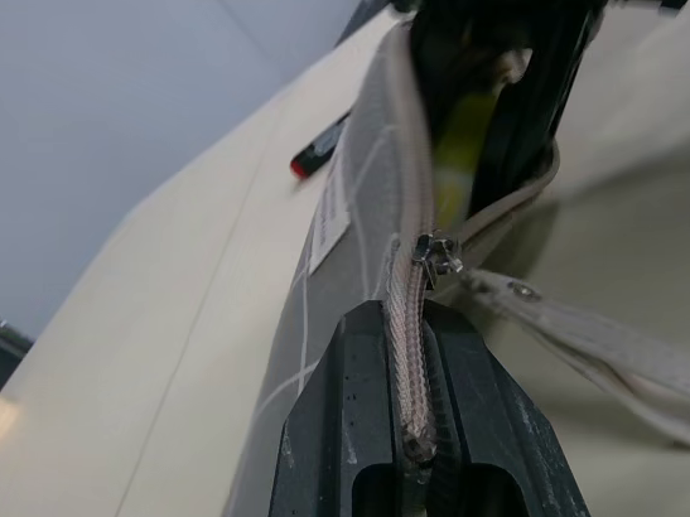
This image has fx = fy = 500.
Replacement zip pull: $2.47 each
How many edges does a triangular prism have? A triangular prism has nine edges.
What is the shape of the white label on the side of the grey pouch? Roughly rectangular
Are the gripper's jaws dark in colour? Yes, they're black
please estimate depth for the pale strap seen at (603, 354)
In cm, please. 11
What's the as-the-crow-flies distance from the pale strap seen at (603, 354) to the spot at pixel (535, 97)? In cm, please. 7
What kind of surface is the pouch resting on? It is on a smooth, cream-coloured surface that looks like a tabletop.
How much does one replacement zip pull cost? One replacement zip pull costs $2.47.
